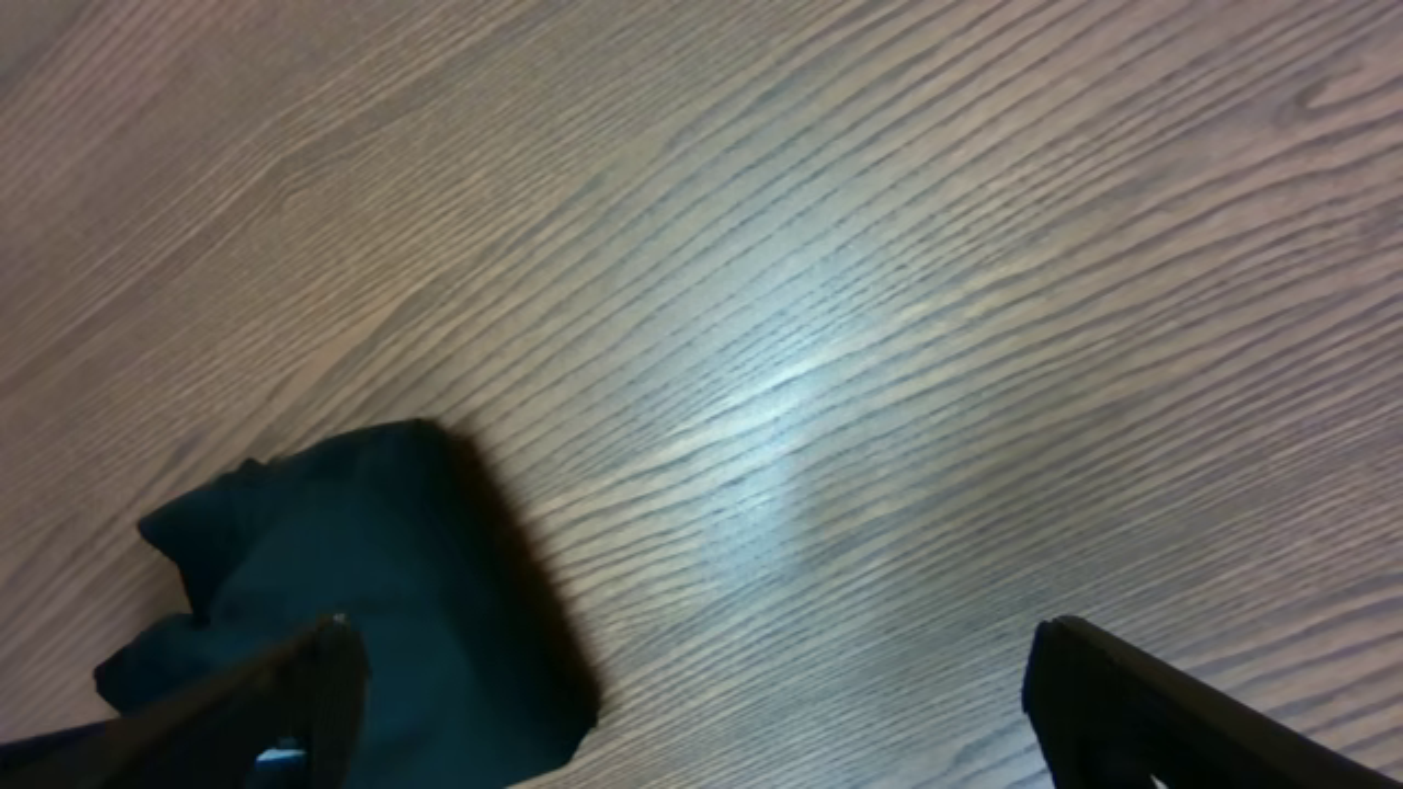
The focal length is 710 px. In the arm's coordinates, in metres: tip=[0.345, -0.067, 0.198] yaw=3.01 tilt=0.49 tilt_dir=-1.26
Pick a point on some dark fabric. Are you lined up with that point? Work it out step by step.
Dark fabric: pixel (343, 529)
Where the gripper would land: (809, 482)
Error right in the image ≈ -0.216 m
Error up in the image ≈ -0.028 m
Image right, in the arm's axes = (cos(yaw), sin(yaw)) = (cos(3.01), sin(3.01)) = (-0.991, 0.131)
Image up, in the arm's axes = (-sin(yaw), cos(yaw)) = (-0.131, -0.991)
Move = error right · image right + error up · image up = -0.216 · (-0.991, 0.131) + (-0.028) · (-0.131, -0.991) = (0.218, -0.001) m
Goal = tip + move = (0.345, -0.067) + (0.218, -0.001) = (0.563, -0.068) m
Distance to move = √(0.218² + (-0.001)²) = 0.218 m
Lined up (within 0.02 m)? 0.218 ≥ 0.02, so no
